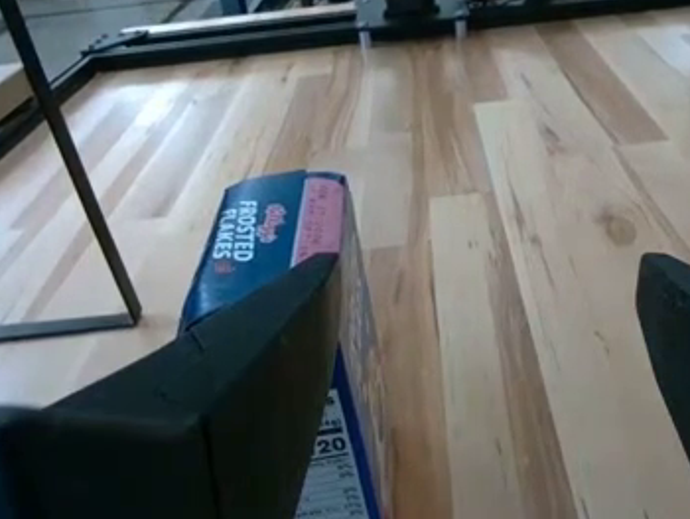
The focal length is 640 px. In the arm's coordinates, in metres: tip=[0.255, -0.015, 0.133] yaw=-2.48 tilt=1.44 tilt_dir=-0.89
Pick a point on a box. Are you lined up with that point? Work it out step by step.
Box: at (284, 223)
Going straight down, the gripper lands: below the picture
Error right in the picture ≈ -0.057 m
Error up in the picture ≈ 0.063 m
Picture right, in the arm's axes = (cos(yaw), sin(yaw)) = (cos(-2.48), sin(-2.48)) = (-0.789, -0.614)
Picture up, in the arm's axes = (-sin(yaw), cos(yaw)) = (0.614, -0.789)
Move = error right × picture right + error up × picture up = -0.057 × (-0.789, -0.614) + 0.063 × (0.614, -0.789) = (0.084, -0.015) m
Goal = tip + move = (0.255, -0.015) + (0.084, -0.015) = (0.339, -0.030) m
Length of the move = √(0.084² + (-0.015)²) = 0.085 m
Lined up (within 0.02 m)? 0.085 ≥ 0.02, so no
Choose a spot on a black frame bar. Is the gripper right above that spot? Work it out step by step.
Black frame bar: at (48, 328)
Going straight down, the gripper lands: below the picture
Error right in the picture ≈ -0.241 m
Error up in the picture ≈ 0.177 m
Picture right, in the arm's axes = (cos(yaw), sin(yaw)) = (cos(-2.48), sin(-2.48)) = (-0.789, -0.614)
Picture up, in the arm's axes = (-sin(yaw), cos(yaw)) = (0.614, -0.789)
Move = error right × picture right + error up × picture up = -0.241 × (-0.789, -0.614) + 0.177 × (0.614, -0.789) = (0.299, 0.008) m
Goal = tip + move = (0.255, -0.015) + (0.299, 0.008) = (0.554, -0.007) m
Length of the move = √(0.299² + 0.008²) = 0.299 m
Lined up (within 0.02 m)? 0.299 ≥ 0.02, so no
